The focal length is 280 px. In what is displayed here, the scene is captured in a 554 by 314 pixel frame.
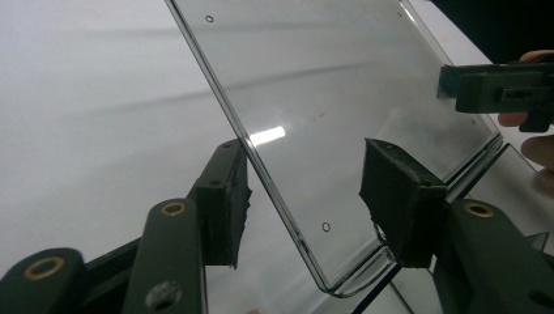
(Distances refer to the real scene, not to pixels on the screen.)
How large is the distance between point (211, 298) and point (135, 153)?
70 millimetres

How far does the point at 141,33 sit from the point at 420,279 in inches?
8.18

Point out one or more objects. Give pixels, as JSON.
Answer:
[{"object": "lid", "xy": [340, 98]}]

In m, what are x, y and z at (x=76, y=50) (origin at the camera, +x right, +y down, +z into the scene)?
(-0.101, -0.054, 0.142)

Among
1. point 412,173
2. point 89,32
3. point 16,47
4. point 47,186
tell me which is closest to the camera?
point 412,173

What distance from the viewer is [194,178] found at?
0.131 meters

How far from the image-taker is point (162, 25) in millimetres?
177

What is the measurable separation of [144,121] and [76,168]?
3.6 centimetres

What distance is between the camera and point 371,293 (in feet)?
0.409

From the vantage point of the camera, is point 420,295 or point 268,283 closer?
point 268,283

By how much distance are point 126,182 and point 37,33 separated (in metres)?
0.092

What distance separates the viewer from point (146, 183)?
0.397 ft

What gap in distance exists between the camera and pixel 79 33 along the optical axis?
0.485 feet

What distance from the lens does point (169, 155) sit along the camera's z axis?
13.3 centimetres

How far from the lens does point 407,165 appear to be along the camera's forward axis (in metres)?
0.075

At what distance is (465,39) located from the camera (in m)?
0.430

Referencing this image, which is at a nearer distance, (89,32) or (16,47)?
(16,47)

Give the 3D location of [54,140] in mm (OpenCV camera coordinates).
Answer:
(-91, -7, 114)
